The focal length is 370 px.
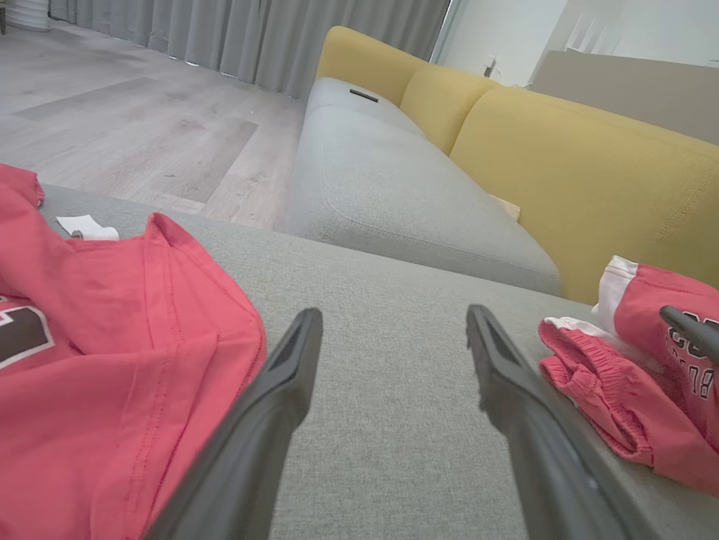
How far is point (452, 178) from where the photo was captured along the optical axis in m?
1.015

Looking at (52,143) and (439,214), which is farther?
(52,143)

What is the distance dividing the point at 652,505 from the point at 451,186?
78.7 centimetres

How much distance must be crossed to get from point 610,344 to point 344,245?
425 mm

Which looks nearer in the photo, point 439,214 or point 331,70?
point 439,214

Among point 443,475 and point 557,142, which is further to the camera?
point 557,142

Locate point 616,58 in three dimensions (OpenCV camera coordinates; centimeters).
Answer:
(90.9, -75.4, 122.2)

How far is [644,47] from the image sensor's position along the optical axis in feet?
4.655

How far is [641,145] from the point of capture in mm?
728

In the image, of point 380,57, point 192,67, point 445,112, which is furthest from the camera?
point 192,67

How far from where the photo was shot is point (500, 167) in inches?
47.41

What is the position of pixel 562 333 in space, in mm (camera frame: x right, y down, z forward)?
(182, 56, 310)

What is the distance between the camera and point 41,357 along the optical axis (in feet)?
0.605

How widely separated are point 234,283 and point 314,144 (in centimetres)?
80.0

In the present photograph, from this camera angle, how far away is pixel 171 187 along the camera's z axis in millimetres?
1232

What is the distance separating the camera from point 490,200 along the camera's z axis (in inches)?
39.52

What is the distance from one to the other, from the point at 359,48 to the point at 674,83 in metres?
2.058

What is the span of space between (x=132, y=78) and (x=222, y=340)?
102.50 inches

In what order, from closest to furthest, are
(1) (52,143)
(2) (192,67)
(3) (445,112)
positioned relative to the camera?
(1) (52,143) → (3) (445,112) → (2) (192,67)

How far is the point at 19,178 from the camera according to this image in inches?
11.84

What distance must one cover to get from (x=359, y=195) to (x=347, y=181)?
6.2 centimetres

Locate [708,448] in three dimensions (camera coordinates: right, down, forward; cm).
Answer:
(24.6, 12.6, 22.3)

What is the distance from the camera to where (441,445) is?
8.78 inches
